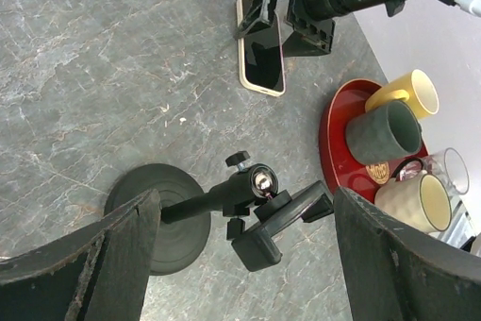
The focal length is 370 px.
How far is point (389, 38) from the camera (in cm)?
77.0
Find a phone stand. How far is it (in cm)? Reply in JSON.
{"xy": [250, 189], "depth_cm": 24.6}
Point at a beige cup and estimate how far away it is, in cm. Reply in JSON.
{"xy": [418, 201], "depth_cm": 53.8}
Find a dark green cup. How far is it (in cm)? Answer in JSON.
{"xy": [384, 133], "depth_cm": 54.5}
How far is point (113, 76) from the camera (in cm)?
39.7
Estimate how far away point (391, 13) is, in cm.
40.0
